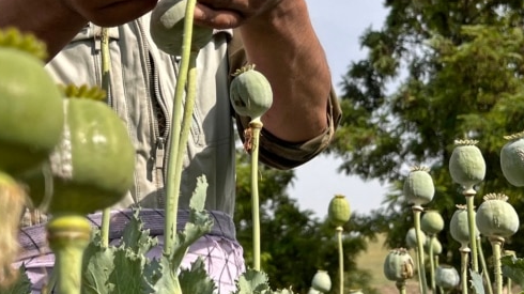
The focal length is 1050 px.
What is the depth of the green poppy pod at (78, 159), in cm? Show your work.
Opposite edges: (78, 86), (78, 215)
Real size ≈ 7.1 cm
Size in the image = 215 - 86 = 129 px
Distance from the camera = focal length × real size / size in the image = 1050 × 7.1 / 129 = 57.8 cm
